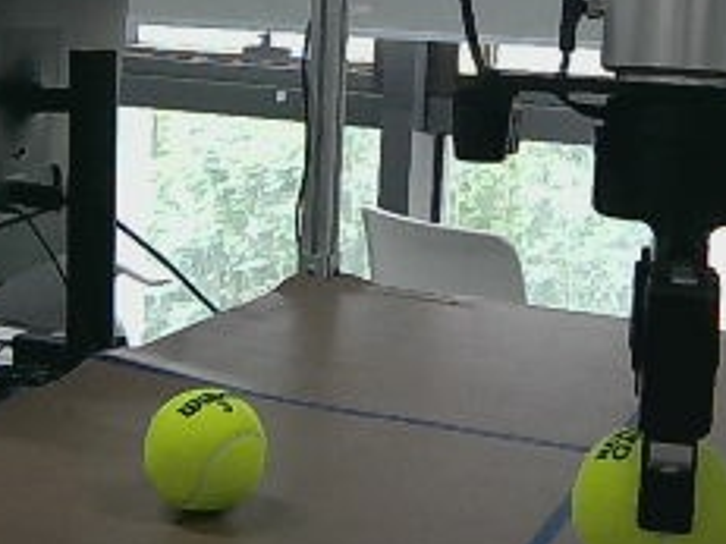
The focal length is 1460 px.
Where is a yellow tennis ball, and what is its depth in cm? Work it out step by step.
Pixel: (202, 444)
Endpoints: (205, 388), (205, 510)
Size in pixels = 510 - 388 = 122 px
Real size ≈ 6.6 cm
Depth = focal length × real size / size in pixels = 1460 × 6.6 / 122 = 79.0 cm
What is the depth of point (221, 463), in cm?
79.9
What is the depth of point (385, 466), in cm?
90.3
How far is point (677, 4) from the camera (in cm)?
57.7
